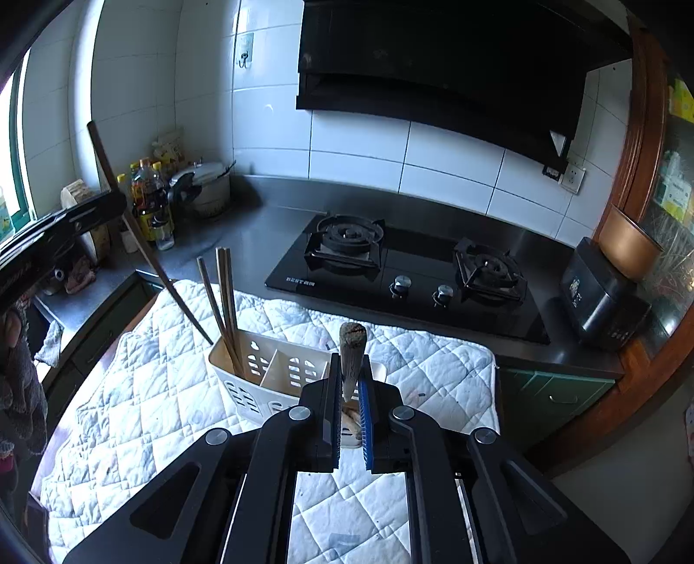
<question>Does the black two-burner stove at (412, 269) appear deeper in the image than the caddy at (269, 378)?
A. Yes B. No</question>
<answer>A. Yes</answer>
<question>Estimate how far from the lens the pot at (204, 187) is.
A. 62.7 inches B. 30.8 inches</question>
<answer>B. 30.8 inches</answer>
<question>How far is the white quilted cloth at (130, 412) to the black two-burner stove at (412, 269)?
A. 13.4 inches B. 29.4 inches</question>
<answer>B. 29.4 inches</answer>
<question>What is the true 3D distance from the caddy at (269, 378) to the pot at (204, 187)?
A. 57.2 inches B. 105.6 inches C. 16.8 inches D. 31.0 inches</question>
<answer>D. 31.0 inches</answer>
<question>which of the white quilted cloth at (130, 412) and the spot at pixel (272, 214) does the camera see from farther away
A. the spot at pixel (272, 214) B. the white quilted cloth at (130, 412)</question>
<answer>A. the spot at pixel (272, 214)</answer>
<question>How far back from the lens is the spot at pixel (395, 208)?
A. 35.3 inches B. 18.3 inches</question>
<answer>A. 35.3 inches</answer>
